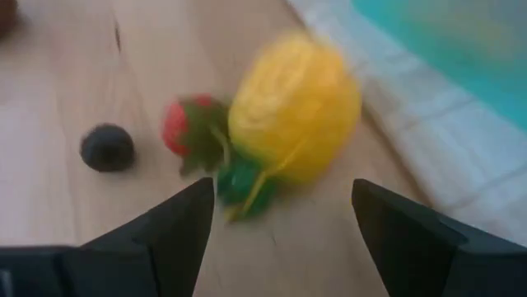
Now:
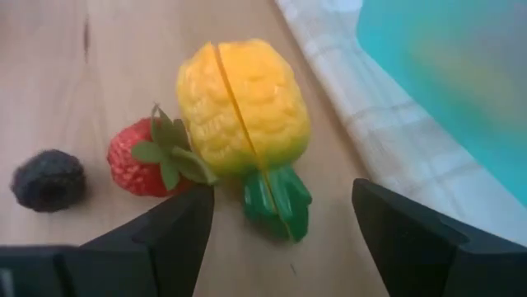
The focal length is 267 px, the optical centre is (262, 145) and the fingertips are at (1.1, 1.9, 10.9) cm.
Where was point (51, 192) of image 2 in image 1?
[109, 155]
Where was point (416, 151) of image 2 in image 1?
[411, 92]
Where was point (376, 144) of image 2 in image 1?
[374, 88]
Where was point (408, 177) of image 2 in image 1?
[406, 114]
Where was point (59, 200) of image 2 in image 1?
[116, 161]
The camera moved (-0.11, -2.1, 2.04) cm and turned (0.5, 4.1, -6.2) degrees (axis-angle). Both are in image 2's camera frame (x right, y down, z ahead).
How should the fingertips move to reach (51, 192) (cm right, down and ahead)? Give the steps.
Same point in image 1: (109, 155)
Lens distortion: small
Without the rotation = (109, 155) rotated by (-0.5, -4.1, 6.2) degrees = (82, 139)
Shift in y = 139 - 192 = -53 px
Pixels from centre = 139 - 145 = -6 px
Depth = (focal length * move down - pixels from centre * move ahead) / shift = (267 * (-2.1) - (-6) * 2.04) / (-53) = (-560.7 - (-12.24)) / (-53) = -548.46 / (-53) = 10.3 cm
Right of the camera ≈ -8.3 cm
Down from the camera ≈ 1.9 cm
From the fingertips = (right, down, depth) - fingertips = (-8.3, 1.9, 10.3) - (1.1, 1.9, 10.9) = (-9.4, 0.0, -0.6) cm
Would closing now pinch that exact spot? no
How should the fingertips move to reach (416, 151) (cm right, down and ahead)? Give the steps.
Same point in image 1: (411, 92)
Lens distortion: small
Without the rotation = (411, 92) rotated by (-0.5, -4.1, 6.2) degrees = (391, 111)
Shift in y = 111 - 151 = -40 px
Pixels from centre = 111 - 145 = -34 px
Depth = (focal length * move down - pixels from centre * move ahead) / shift = (267 * (-2.1) - (-34) * 2.04) / (-40) = (-560.7 - (-69.36)) / (-40) = -491.34 / (-40) = 12.3 cm
Right of the camera = (x - centre x) * depth / focal length = (416 - 262) * 12.3 / 267 = 7.1 cm
Down from the camera = (y - centre y) * depth / focal length = (151 - 145) * 12.3 / 267 = 0.3 cm
From the fingertips = (right, down, depth) - fingertips = (7.1, 0.3, 12.3) - (1.1, 1.9, 10.9) = (6.0, -1.6, 1.4) cm
Would closing now pinch that exact spot? no
